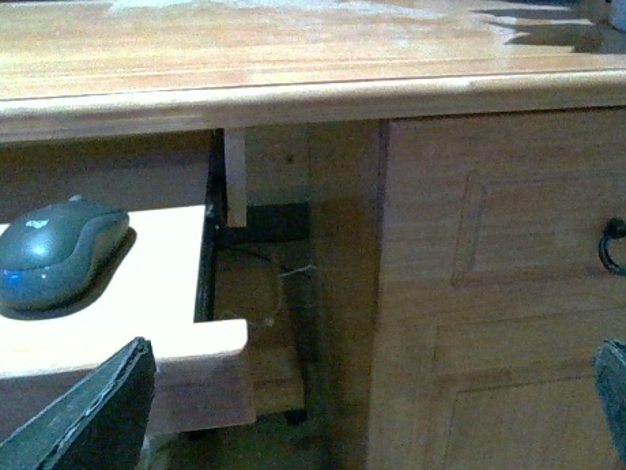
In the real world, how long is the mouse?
2.9 inches.
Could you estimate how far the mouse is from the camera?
10.5 inches.
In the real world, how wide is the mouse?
2.1 inches.
